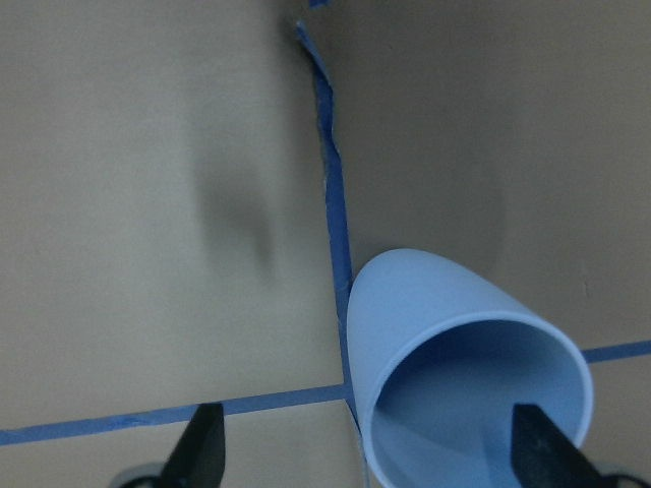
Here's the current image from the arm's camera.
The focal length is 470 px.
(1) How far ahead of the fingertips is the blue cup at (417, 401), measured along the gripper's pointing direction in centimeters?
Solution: 6.1 centimeters
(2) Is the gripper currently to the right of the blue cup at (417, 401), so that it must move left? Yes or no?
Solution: No
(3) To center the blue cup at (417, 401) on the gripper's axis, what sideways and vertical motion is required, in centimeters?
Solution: Right by 2.9 centimeters, down by 2.3 centimeters
